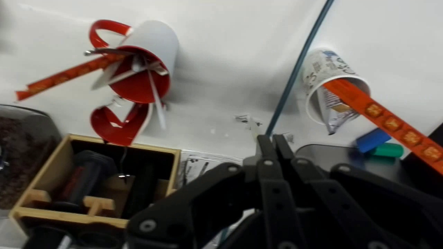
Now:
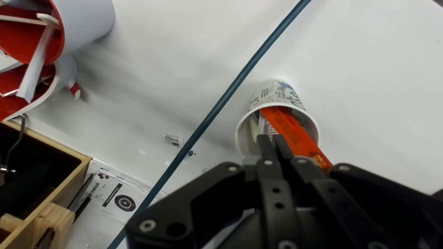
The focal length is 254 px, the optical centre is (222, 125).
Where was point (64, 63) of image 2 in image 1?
hidden
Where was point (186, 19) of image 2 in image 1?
[235, 26]
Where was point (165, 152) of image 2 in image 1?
[237, 129]
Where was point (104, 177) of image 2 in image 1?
[194, 160]
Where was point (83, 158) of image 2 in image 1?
[174, 152]
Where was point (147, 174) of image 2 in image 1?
[226, 149]
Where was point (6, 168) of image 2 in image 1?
[123, 175]
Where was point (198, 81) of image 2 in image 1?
[254, 70]
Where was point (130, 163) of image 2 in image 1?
[211, 145]
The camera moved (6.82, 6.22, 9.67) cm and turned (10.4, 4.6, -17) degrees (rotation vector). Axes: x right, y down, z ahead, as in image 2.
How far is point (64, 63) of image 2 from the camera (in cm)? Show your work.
Same point in image 1: hidden, so can't triangulate
Estimated depth ≈ 34.9 cm
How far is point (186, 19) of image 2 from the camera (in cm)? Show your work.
Same point in image 1: (235, 26)
Lens distortion: small
With the camera's turn undone = (235, 26) rotated by (-10.4, -4.6, 17) degrees = (235, 80)
Shift in y = 80 − 19 = 61 px
Pixels from centre = 80 − 125 = -45 px
Depth = (focal length × move down − pixels from centre × move ahead) ÷ shift = (254 × 6.22 − (-45) × 9.67) ÷ 61 = (1579.88 − (-435.15)) ÷ 61 = 2015.03 ÷ 61 = 33.0 cm
